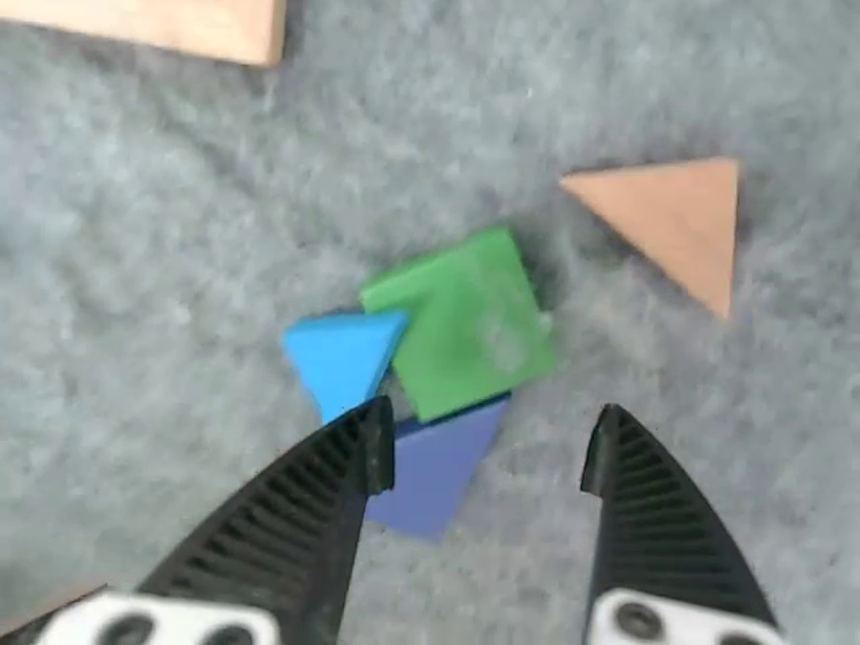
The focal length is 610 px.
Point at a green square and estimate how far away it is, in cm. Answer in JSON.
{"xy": [470, 321], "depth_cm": 13.8}
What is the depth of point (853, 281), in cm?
14.0
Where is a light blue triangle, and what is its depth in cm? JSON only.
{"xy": [343, 355], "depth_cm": 13.7}
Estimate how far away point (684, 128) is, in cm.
12.7
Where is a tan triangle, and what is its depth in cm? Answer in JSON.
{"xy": [672, 222], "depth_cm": 12.8}
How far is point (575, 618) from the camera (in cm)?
18.7
